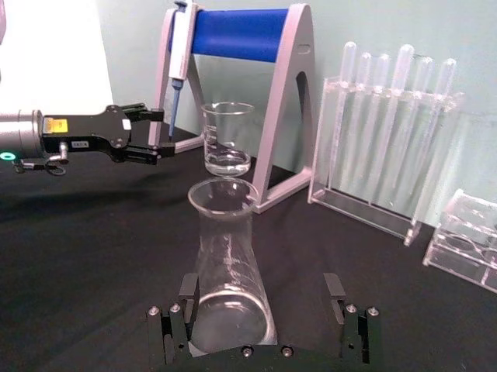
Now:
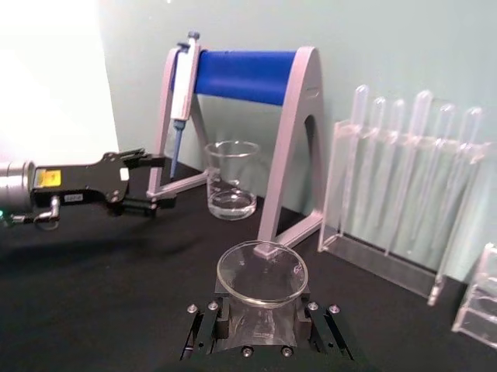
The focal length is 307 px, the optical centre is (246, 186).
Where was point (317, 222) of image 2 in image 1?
[307, 177]
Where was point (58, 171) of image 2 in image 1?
[65, 120]
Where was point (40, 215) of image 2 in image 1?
[50, 158]
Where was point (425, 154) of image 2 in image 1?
[406, 107]
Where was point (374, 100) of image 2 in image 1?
[361, 55]
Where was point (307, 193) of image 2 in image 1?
[298, 152]
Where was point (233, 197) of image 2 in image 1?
[229, 156]
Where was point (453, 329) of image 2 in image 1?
[424, 263]
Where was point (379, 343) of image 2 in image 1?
[357, 272]
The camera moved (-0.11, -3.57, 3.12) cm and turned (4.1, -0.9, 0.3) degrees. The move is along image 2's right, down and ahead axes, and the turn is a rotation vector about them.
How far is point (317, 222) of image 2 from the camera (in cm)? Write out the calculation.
Same point in image 1: (307, 177)
Lens distortion: small
With the camera's turn undone = (307, 177) rotated by (-4.1, 0.9, -0.3) degrees = (312, 199)
Parallax in y = 199 - 222 = -23 px
Pixels from centre = 199 - 186 = 13 px
Depth = (focal length · move down - pixels from centre · move ahead) / parallax = (307 · (-3.57) - 13 · 3.12) / (-23) = (-1095.99 - 40.56) / (-23) = -1136.55 / (-23) = 49.4 cm
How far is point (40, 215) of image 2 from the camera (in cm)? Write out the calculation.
Same point in image 1: (50, 158)
Lens distortion: small
With the camera's turn undone = (50, 158) rotated by (-4.1, 0.9, -0.3) degrees = (57, 181)
Parallax in y = 181 - 215 = -34 px
Pixels from centre = 181 - 186 = -5 px
Depth = (focal length · move down - pixels from centre · move ahead) / parallax = (307 · (-3.57) - (-5) · 3.12) / (-34) = (-1095.99 - (-15.6)) / (-34) = -1080.39 / (-34) = 31.8 cm
